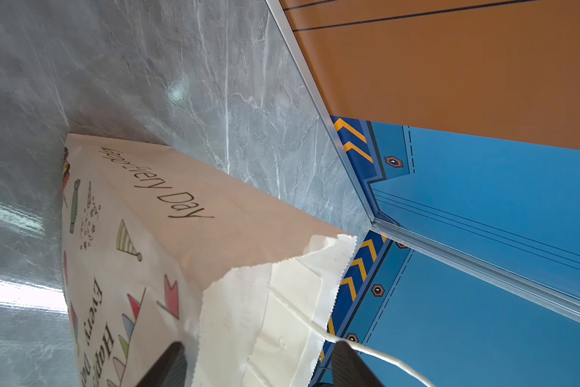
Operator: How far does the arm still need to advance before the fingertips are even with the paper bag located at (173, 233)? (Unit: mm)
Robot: ~37 millimetres.
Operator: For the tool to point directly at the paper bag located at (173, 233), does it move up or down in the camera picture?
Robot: Up.
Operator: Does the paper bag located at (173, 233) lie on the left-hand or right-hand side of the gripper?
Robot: Left.
